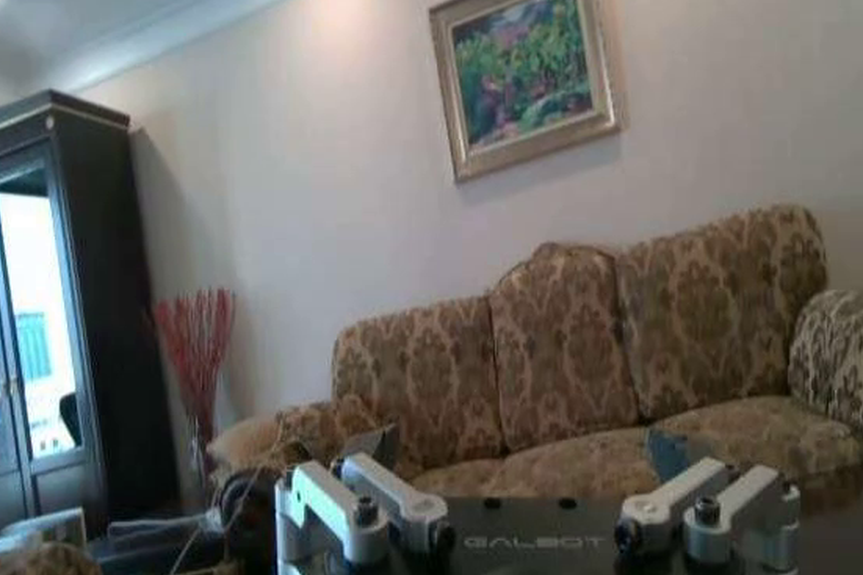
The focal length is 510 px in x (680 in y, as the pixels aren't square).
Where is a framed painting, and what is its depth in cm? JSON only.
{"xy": [520, 46], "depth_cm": 236.1}
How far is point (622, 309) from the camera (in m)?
1.99
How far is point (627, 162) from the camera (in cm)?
227.8
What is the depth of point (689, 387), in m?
1.84
